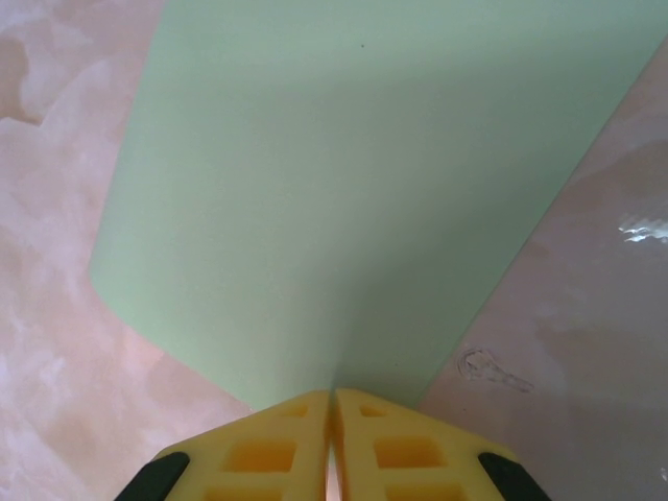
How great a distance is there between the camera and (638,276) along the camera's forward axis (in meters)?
0.068

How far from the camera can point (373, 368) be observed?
8.8 cm

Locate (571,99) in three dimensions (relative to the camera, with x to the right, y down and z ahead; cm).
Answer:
(4.0, -2.6, 6.8)

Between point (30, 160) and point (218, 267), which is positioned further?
point (30, 160)

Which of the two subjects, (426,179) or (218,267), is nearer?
(426,179)

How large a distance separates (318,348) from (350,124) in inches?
1.91

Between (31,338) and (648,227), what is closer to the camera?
(648,227)

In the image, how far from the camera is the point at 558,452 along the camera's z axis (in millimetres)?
75

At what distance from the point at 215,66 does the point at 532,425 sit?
0.101 meters

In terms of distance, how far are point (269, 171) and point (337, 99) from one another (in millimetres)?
22

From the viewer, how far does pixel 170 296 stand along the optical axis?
0.352 feet

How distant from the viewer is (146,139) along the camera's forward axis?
0.104 m

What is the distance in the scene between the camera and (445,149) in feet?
0.252

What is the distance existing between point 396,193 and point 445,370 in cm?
3.6

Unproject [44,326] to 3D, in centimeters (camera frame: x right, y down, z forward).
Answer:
(-9.3, 2.3, 13.0)

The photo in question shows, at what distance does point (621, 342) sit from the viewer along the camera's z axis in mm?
70

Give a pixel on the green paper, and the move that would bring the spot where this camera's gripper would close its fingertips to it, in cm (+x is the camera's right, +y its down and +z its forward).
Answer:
(334, 188), offset (-0.1, -4.9, -0.7)

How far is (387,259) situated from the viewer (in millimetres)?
84
